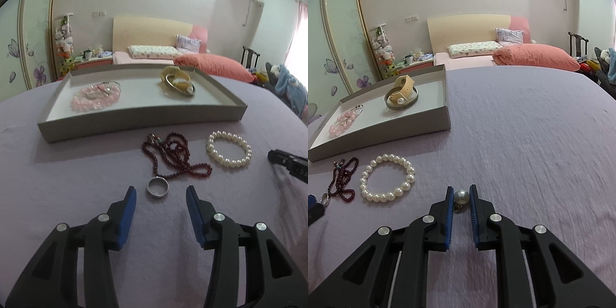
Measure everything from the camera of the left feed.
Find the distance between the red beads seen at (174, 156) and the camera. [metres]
0.162 metres.
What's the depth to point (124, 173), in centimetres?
14.6 centimetres.
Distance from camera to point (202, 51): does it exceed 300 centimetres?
No.
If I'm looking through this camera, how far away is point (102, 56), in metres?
1.456 metres.
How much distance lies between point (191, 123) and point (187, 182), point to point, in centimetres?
10.3 centimetres.
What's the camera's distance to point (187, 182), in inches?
5.7 inches.
